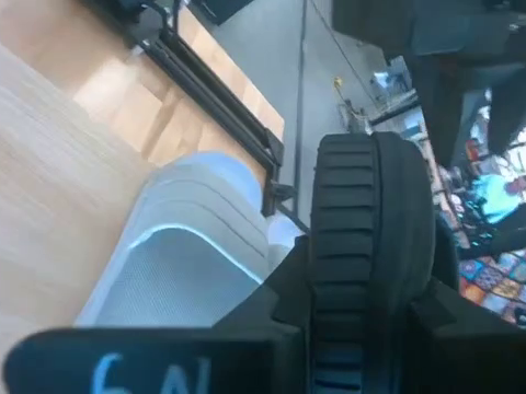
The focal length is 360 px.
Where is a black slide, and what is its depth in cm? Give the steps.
Location: (370, 266)
Edge pixels: (310, 263), (432, 263)
Size in pixels = 432 − 310 = 122 px
Real size ≈ 2.4 cm
Distance = focal length × real size ÷ size in pixels = 360 × 2.4 ÷ 122 = 7.1 cm
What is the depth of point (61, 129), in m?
0.222
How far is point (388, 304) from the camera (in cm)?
6.8
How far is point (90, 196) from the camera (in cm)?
22.5
